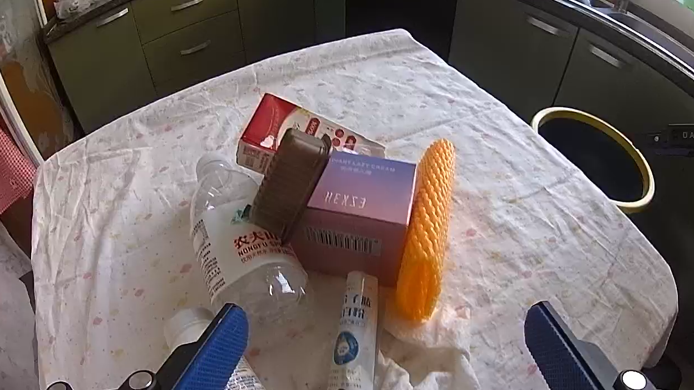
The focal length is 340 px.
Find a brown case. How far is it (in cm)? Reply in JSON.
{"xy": [300, 159], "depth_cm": 18.1}
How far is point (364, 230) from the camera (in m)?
0.20
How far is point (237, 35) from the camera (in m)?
1.32
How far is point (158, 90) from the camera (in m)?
1.22
